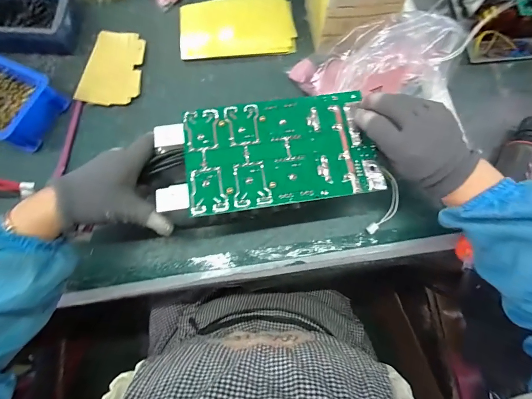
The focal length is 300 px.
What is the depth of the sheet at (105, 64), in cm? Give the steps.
Edges: (109, 31), (109, 106)
Physical span ~ 11.1 cm
Span in the image = 106 - 31 = 75 px
Depth = focal length * physical span / span in the image = 300 * 11.1 / 75 = 44.4 cm
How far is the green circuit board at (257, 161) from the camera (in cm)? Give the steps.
Edges: (155, 190), (377, 159)
Physical span ~ 25.0 cm
Span in the image = sqrt((377 - 155)**2 + (190 - 159)**2) = 224 px
Depth = focal length * physical span / span in the image = 300 * 25.0 / 224 = 33.5 cm
